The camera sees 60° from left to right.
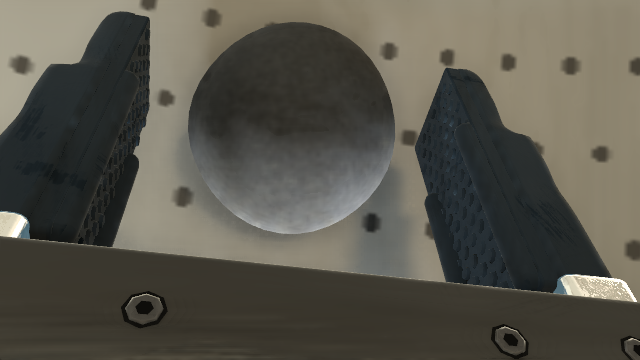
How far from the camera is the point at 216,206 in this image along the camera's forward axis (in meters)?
0.200

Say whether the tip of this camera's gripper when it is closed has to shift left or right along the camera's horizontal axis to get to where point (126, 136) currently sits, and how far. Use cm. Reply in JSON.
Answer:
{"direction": "left", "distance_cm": 3.6}

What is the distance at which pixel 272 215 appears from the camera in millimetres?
159

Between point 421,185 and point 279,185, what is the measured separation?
0.078 meters

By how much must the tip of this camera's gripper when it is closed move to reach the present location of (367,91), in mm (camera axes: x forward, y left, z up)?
(6, -20, 0)

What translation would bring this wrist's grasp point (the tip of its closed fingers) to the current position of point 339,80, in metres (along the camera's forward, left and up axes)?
(0.001, -0.012, 0.002)

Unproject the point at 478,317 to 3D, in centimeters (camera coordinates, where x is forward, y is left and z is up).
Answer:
(6.9, -2.0, -1.7)

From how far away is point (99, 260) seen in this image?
0.064 meters

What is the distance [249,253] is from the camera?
20.1cm

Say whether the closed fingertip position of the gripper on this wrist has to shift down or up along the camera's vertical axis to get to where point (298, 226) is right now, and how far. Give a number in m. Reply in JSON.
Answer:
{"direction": "down", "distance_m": 0.039}

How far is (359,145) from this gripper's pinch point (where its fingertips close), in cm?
2.4

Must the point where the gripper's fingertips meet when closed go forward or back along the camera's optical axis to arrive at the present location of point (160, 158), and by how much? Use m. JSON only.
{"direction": "forward", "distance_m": 0.046}

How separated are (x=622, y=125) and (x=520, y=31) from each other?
5.3 centimetres

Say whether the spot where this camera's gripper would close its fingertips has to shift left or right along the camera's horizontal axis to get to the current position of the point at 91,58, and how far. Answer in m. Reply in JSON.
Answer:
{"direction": "left", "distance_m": 0.041}

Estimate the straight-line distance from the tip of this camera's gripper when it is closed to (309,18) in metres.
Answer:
0.078

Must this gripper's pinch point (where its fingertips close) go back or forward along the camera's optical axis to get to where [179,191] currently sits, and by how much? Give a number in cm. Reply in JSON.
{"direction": "forward", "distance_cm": 4.7}

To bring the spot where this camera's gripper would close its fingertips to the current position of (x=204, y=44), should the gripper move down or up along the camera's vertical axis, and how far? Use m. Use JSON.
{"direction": "up", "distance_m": 0.026}

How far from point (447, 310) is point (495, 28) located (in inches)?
7.04

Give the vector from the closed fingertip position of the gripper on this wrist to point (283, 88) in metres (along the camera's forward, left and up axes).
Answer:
(-0.004, 0.003, -0.001)

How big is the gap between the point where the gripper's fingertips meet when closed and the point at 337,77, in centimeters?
1.2
